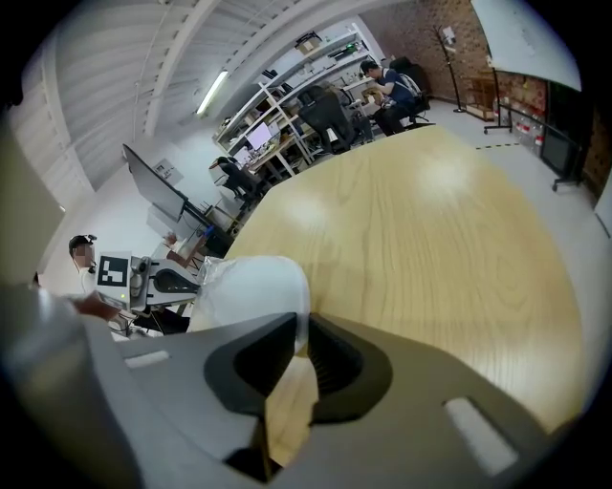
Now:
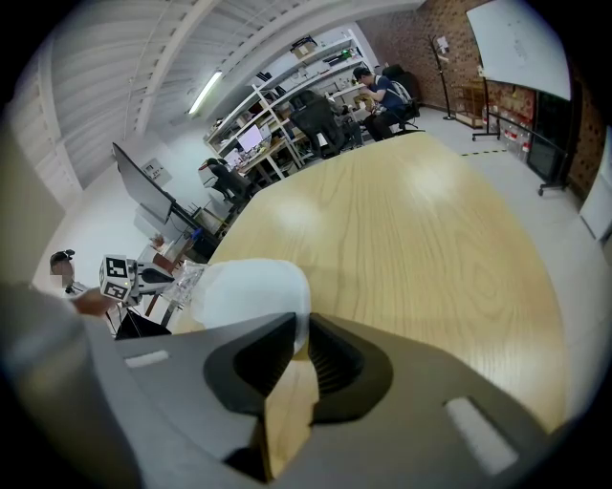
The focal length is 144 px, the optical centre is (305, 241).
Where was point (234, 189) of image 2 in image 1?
[245, 187]
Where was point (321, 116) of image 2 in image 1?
[330, 111]
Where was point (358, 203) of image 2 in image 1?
[378, 198]
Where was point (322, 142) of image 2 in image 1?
[332, 138]
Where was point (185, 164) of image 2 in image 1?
[196, 163]
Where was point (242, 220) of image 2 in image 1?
[255, 217]
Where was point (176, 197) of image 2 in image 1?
[188, 195]
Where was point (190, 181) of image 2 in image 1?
[201, 180]
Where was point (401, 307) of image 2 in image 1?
[429, 301]
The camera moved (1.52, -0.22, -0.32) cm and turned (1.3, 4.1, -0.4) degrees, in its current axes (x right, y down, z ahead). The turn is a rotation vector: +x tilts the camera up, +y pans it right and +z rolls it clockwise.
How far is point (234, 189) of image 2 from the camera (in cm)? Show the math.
In image 1: (245, 187)
Lens distortion: small
Corrected for the turn = (245, 187) rotated by (-1.3, -4.1, 0.4) degrees = (233, 189)
Disparity in x = 233 - 234 = -1 px, too small to triangulate
Estimated depth ~ 207.8 cm
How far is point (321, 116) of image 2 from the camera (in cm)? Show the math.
In image 1: (330, 111)
Lens distortion: too large to triangulate
Estimated depth ~ 129.6 cm
